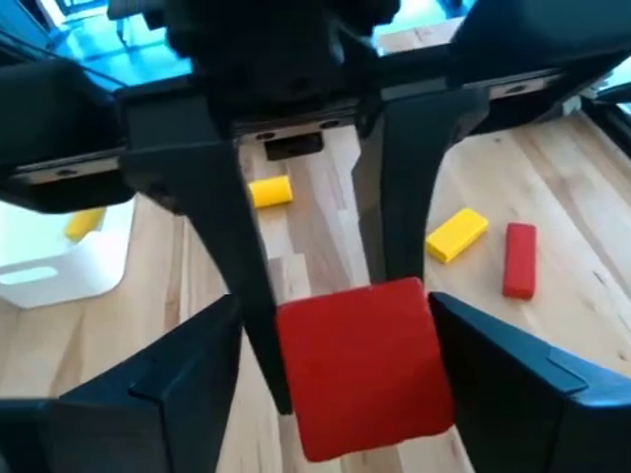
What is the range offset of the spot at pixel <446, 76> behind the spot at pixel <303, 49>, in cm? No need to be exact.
About 2 centimeters.
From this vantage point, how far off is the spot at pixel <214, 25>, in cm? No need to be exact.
About 10 centimeters.
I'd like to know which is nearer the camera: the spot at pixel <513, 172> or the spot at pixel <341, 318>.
The spot at pixel <341, 318>.
